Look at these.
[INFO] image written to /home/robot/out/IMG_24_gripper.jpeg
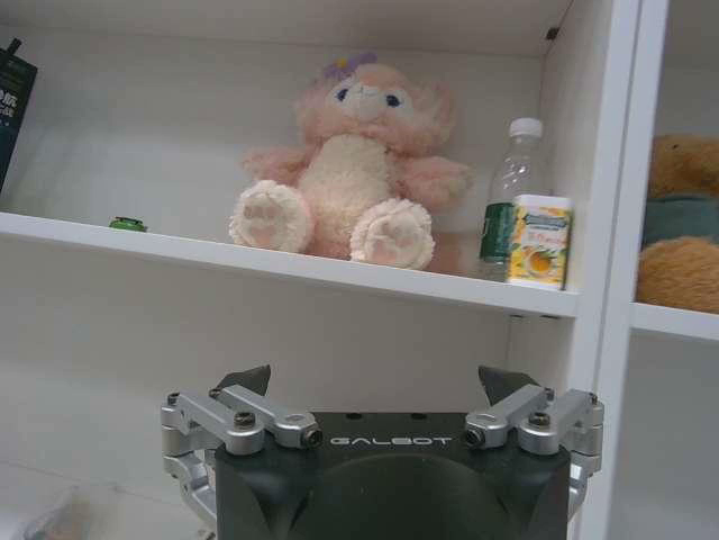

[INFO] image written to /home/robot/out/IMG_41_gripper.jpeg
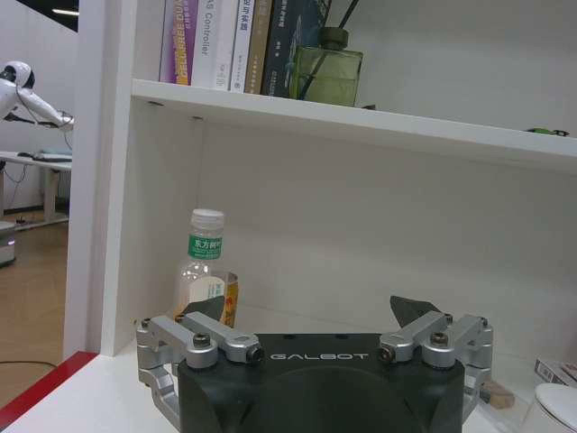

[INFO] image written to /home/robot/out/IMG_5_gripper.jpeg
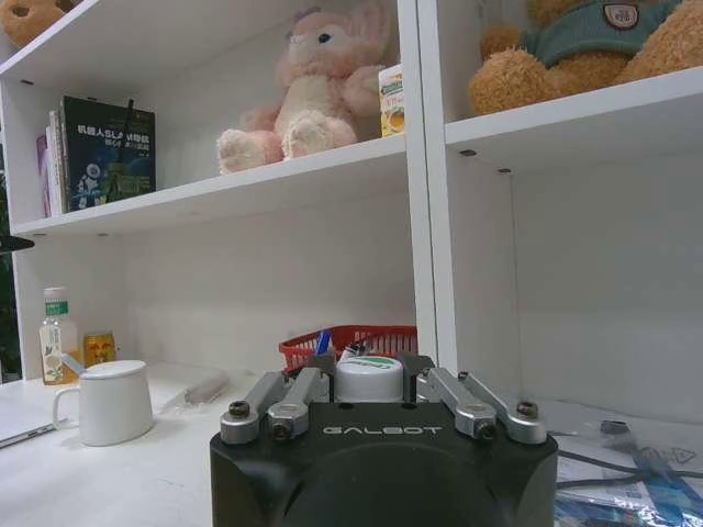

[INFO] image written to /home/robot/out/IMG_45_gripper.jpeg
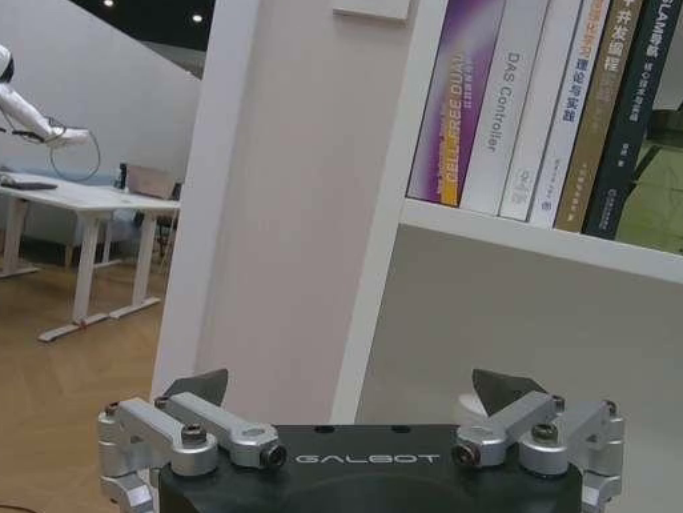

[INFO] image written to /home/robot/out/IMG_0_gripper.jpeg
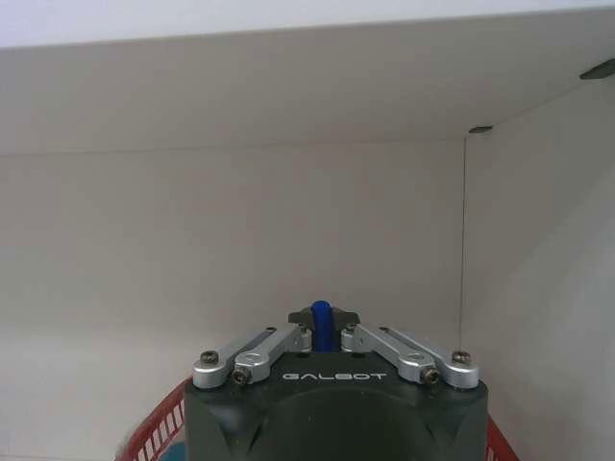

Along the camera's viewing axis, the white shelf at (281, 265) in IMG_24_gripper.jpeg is 36 centimeters out.
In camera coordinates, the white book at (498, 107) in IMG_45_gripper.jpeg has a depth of 40 centimeters.
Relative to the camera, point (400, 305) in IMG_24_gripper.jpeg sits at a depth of 58 centimeters.
